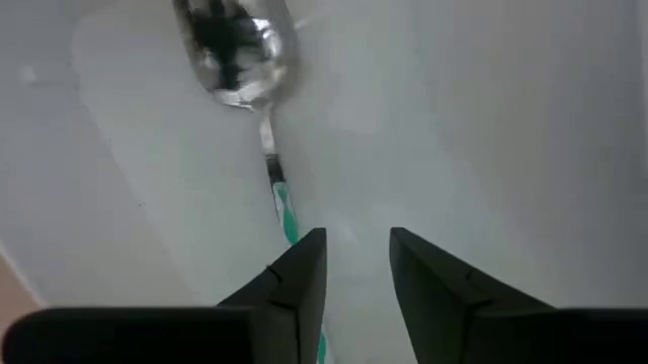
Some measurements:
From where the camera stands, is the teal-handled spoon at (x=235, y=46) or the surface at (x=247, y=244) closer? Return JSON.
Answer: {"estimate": "teal-handled spoon at (x=235, y=46)"}
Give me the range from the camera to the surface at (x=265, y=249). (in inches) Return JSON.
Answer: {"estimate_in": 5.6}
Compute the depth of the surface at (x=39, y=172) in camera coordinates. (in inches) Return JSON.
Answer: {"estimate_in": 4.9}
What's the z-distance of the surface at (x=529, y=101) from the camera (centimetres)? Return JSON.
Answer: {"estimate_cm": 14.0}
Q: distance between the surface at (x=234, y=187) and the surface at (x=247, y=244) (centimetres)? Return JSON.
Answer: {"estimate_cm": 2.6}
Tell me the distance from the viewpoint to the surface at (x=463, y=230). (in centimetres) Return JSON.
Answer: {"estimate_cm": 14.7}
